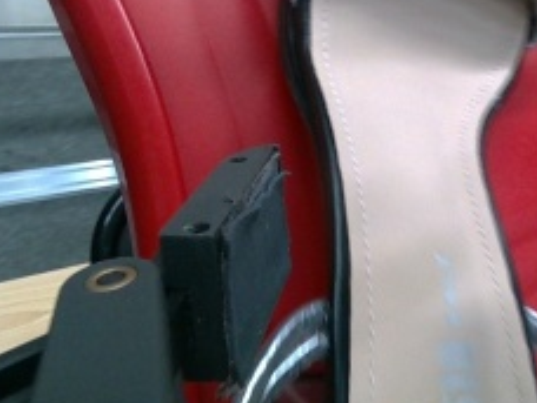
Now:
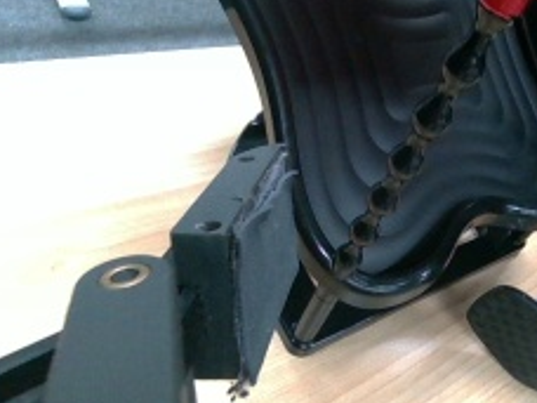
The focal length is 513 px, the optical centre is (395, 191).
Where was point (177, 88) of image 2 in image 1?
hidden
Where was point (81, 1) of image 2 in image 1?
hidden
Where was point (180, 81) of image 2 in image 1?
hidden
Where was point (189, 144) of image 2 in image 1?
hidden
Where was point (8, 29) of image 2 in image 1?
[48, 113]
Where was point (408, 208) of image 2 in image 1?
out of view
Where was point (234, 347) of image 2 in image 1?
on the gripper
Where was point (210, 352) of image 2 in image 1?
on the gripper
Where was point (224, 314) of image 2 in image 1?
on the gripper
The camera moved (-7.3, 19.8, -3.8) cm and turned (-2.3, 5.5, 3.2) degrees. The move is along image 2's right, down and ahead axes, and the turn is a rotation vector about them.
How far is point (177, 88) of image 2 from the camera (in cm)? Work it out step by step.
In image 1: hidden, so can't triangulate
Estimated depth: about 48.4 cm
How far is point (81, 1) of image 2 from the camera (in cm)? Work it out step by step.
In image 1: hidden, so can't triangulate
Estimated depth: about 134.2 cm
